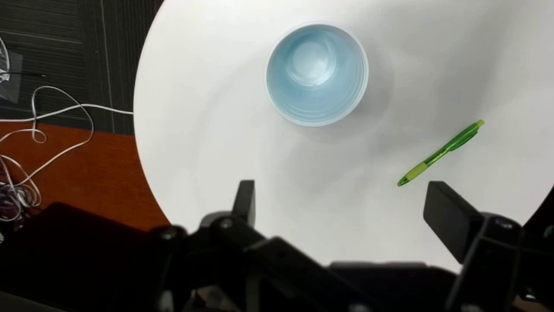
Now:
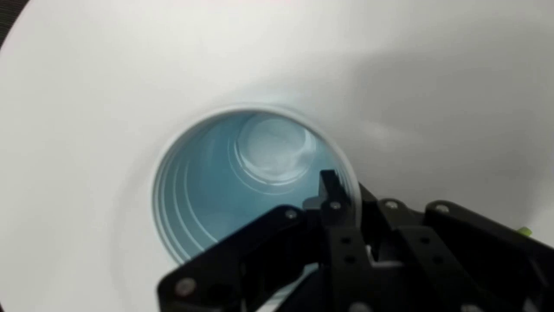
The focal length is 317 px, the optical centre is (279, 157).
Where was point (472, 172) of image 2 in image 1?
[444, 84]
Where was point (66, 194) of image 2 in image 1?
[189, 115]
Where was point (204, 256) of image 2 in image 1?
on the gripper
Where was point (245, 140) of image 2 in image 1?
[299, 72]
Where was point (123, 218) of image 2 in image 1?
[223, 129]
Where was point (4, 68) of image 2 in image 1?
[153, 37]
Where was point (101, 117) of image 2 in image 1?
[209, 64]
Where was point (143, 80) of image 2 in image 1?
[234, 38]
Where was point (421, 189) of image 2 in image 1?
[411, 98]
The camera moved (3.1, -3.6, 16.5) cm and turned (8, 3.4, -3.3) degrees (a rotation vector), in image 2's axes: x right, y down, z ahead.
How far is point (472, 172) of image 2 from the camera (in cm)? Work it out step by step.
Match in image 1: (444, 84)
Lens distortion: small
With the camera's turn undone = (444, 84) rotated by (-8, -3.4, 3.3) degrees = (420, 139)
Disparity in x = 420 - 472 = -52 px
Pixels from centre = 420 - 279 = 141 px
Depth = (focal length * move right - pixels from centre * move ahead) / disparity = (317 * 3.1 - 141 * 16.5) / (-52) = (982.7 - 2326.5) / (-52) = -1343.8 / (-52) = 25.8 cm
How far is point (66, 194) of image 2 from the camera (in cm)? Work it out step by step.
Match in image 1: (189, 115)
Lens distortion: small
With the camera's turn undone = (189, 115) rotated by (-8, -3.4, 3.3) degrees = (171, 153)
Disparity in x = 171 - 66 = 105 px
Pixels from centre = 171 - 279 = -108 px
Depth = (focal length * move right - pixels from centre * move ahead) / disparity = (317 * 3.1 - (-108) * 16.5) / 105 = (982.7 - (-1782)) / 105 = 2764.7 / 105 = 26.3 cm
